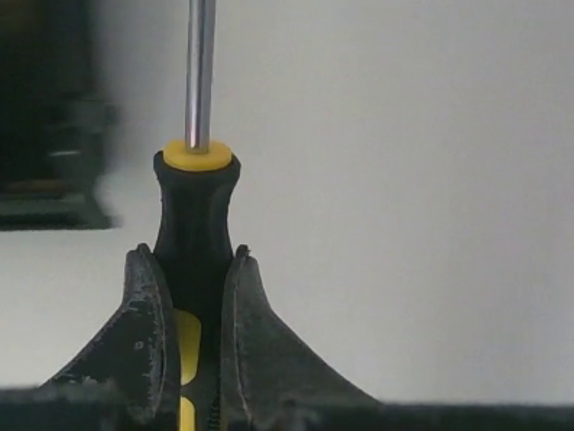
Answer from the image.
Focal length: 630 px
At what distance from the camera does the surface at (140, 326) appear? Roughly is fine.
95 mm
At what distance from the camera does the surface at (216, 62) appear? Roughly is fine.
311 mm
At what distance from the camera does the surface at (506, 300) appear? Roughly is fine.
330 mm
